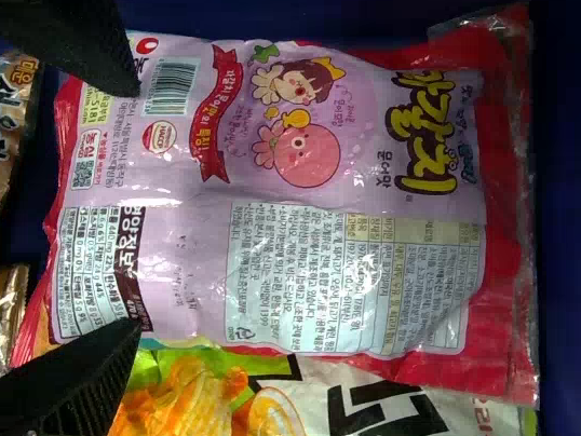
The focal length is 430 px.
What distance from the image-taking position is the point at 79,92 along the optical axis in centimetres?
19.8

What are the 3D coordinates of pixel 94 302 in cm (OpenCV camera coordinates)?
(-7.8, 3.4, 17.4)

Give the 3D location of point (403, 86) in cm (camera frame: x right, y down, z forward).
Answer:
(4.7, -5.5, 17.5)

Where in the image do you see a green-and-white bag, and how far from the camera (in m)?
(426, 424), 0.176 m

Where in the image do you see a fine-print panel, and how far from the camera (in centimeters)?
[328,285], 16.4 centimeters

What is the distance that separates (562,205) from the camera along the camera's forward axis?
174 millimetres

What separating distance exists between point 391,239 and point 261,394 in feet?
0.292

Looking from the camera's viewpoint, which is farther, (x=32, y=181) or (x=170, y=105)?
(x=32, y=181)

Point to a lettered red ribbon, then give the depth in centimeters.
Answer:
[217, 113], 17.7 centimeters

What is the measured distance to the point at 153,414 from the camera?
189 mm

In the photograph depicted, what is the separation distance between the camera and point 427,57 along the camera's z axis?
0.199 meters

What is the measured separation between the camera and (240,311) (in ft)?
0.545

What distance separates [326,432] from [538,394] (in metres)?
0.090

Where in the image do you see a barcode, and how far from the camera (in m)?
(171, 87), 0.182 m

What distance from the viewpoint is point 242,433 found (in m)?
0.179

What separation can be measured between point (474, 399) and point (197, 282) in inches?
5.04

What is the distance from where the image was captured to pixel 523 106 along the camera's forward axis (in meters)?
0.182

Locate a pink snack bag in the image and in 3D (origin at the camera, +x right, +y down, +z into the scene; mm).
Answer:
[338, 192], at (19, -10, 166)

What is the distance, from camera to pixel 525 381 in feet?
0.572
